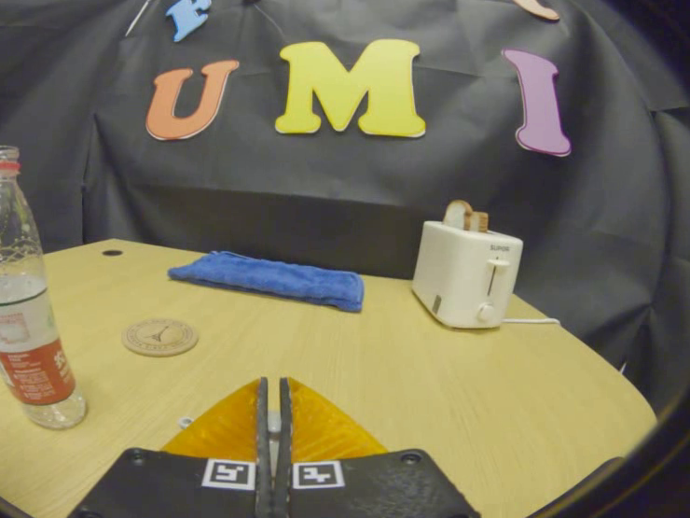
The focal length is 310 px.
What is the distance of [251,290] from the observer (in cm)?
47.8

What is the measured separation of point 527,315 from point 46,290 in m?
0.67

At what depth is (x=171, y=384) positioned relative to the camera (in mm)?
204

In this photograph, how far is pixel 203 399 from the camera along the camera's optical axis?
0.20 m

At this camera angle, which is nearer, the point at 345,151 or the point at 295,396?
the point at 295,396

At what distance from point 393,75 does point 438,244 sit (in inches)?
17.84

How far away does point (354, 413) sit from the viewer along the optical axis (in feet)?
0.72

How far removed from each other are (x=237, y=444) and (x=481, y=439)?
21.1 centimetres

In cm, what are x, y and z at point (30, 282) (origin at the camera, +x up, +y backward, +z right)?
(-1.8, -9.6, -17.6)

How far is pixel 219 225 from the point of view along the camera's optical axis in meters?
0.69

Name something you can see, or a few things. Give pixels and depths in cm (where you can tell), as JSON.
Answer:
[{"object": "water bottle", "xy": [16, 288]}, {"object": "round coaster", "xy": [160, 336], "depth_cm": 27.2}, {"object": "towel", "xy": [269, 279], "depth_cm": 48.8}]

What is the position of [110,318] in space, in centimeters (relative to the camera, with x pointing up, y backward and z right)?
(-9.1, -28.0, -28.8)

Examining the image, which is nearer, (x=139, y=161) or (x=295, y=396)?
(x=295, y=396)

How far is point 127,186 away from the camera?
2.302 feet

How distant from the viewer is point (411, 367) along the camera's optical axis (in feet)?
1.01

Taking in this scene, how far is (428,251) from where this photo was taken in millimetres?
536

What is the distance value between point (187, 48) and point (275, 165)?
641mm

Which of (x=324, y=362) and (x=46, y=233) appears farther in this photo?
(x=46, y=233)
